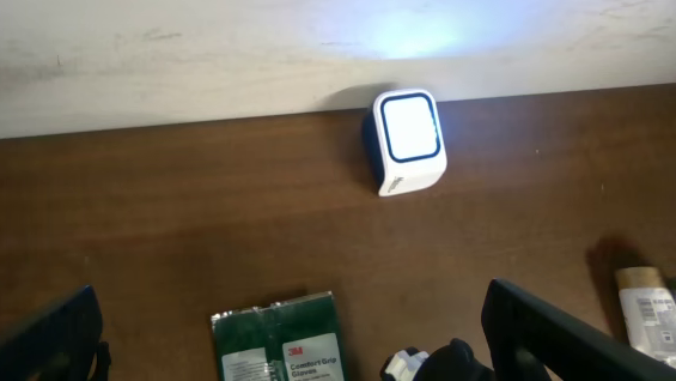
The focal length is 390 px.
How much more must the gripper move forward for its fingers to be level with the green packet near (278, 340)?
23.6 cm

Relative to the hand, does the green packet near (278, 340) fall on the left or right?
Left

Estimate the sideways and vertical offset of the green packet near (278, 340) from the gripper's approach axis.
Left 2.0 cm, then down 29.7 cm

